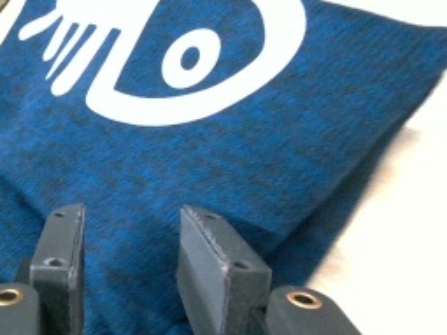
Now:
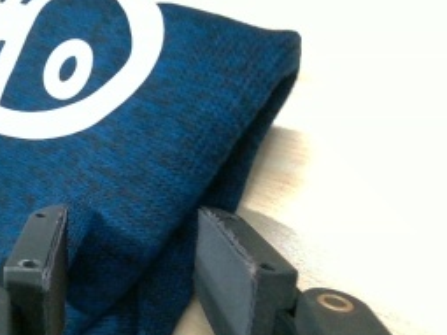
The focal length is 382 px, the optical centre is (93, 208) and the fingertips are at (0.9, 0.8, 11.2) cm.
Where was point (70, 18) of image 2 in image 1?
[196, 8]
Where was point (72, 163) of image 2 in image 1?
[191, 150]
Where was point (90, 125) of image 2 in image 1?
[213, 113]
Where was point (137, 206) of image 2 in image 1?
[270, 194]
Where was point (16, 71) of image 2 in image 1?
[133, 58]
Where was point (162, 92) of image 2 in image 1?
[301, 84]
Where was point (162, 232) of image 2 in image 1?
[294, 220]
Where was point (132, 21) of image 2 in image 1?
[265, 14]
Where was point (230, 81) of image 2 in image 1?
[383, 76]
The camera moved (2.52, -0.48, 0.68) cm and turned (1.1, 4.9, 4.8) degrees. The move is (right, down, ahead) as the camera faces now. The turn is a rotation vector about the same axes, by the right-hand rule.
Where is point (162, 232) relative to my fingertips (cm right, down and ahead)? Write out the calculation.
Match in image 1: (294, 220)
Lens distortion: small
Corrected for the turn = (294, 220) rotated by (-1.1, -4.9, -4.8) degrees = (255, 212)
Shift in x = 255 − 162 = 93 px
Pixels from centre = 255 − 93 = 162 px
Depth = (focal length × move right − pixels from centre × move ahead) / shift = (382 × 2.52 − 162 × 0.68) / 93 = (962.64 − 110.16) / 93 = 852.48 / 93 = 9.2 cm
Right of the camera = (x − centre x) × depth / focal length = (162 − 93) × 9.2 / 382 = 1.7 cm
Down from the camera = (y − centre y) × depth / focal length = (232 − 208) × 9.2 / 382 = 0.6 cm
Offset = (right, down, depth) − fingertips = (1.7, 0.6, 9.2) − (0.9, 0.8, 11.2) = (0.8, -0.2, -2.0) cm
Would the fingertips close on that exact spot? yes
